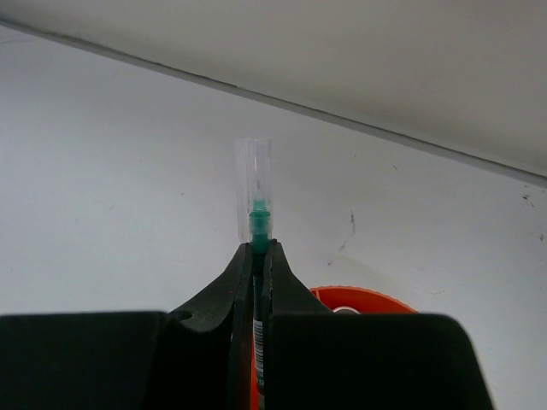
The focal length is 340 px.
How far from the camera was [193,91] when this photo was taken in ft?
1.508

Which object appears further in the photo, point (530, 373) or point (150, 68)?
point (150, 68)

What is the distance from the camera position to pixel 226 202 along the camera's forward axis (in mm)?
360

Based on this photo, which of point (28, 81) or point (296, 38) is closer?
point (296, 38)

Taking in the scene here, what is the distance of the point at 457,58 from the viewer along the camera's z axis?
0.313 meters

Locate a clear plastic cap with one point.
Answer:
(258, 224)

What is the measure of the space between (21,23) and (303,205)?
0.644 m

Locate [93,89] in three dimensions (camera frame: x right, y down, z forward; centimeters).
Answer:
(-25.8, -16.8, 47.6)

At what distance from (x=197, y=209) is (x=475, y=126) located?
1.019ft

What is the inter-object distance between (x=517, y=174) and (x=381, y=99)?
0.166 metres

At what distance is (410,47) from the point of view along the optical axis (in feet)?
1.065

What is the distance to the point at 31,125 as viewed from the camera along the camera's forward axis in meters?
0.443

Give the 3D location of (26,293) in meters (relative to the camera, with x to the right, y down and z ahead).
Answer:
(-0.237, 0.082, 0.318)

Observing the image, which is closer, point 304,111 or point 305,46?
point 305,46

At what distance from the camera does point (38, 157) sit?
411mm

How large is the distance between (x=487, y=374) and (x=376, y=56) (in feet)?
1.005

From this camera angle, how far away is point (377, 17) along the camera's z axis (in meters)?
0.317

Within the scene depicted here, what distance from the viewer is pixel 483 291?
11.58 inches
